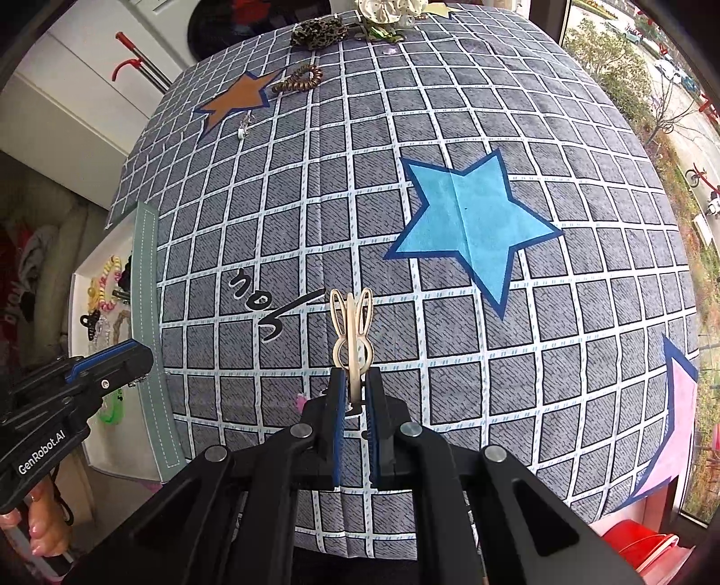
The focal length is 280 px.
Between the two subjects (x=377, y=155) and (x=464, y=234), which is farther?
(x=377, y=155)

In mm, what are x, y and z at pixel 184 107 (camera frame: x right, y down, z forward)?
(-285, -339, 312)

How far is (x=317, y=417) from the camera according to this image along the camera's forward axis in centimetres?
8.5

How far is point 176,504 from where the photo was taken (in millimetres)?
44

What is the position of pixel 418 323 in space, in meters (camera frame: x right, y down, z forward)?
(0.043, 0.011, 0.175)

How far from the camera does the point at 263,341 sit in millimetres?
197

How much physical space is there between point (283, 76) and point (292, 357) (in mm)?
348

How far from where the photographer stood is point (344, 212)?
20.1 cm

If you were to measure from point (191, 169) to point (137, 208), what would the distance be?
0.265 feet

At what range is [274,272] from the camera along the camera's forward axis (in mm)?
206

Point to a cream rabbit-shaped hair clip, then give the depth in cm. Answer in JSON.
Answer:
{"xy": [352, 331], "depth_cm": 12.7}

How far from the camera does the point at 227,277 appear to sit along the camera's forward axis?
0.215 metres

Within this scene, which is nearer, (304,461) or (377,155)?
(304,461)

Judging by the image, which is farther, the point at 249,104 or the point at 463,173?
the point at 249,104

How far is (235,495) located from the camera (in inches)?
2.26

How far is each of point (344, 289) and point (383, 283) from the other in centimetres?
2.7

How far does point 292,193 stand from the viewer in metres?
0.216
